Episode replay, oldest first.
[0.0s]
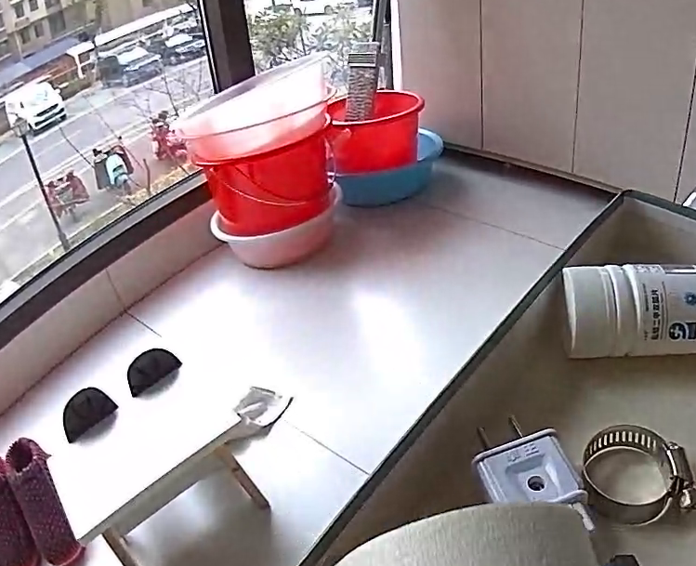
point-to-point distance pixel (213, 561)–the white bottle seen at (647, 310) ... 758 mm
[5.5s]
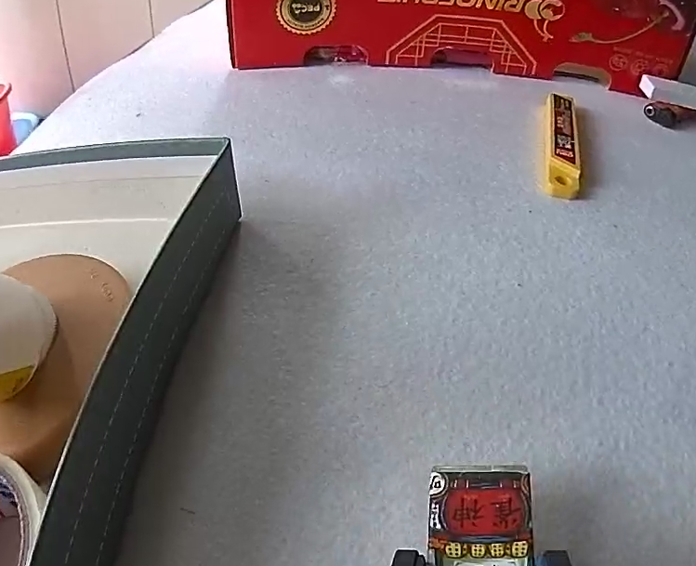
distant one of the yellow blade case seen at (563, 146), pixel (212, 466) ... the yellow blade case seen at (563, 146)
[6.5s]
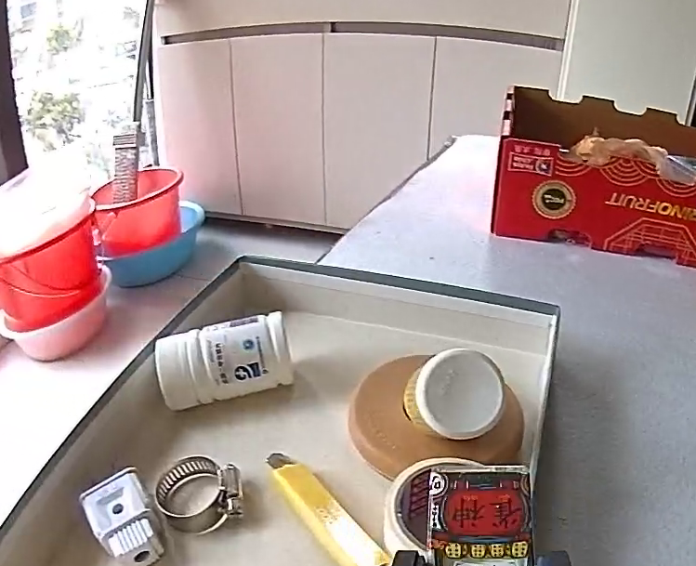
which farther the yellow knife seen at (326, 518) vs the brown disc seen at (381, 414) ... the brown disc
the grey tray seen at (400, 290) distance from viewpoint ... 339 mm
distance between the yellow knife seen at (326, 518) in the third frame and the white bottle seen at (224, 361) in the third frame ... 99 mm
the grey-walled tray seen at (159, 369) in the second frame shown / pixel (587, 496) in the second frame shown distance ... 127 mm
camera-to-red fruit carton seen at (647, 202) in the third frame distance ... 415 mm
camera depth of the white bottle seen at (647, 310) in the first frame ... 198 mm
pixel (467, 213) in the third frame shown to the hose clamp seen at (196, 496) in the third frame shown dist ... 360 mm
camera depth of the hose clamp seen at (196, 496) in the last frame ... 241 mm
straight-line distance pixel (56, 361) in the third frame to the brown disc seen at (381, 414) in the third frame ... 1265 mm
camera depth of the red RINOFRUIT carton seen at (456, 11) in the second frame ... 312 mm
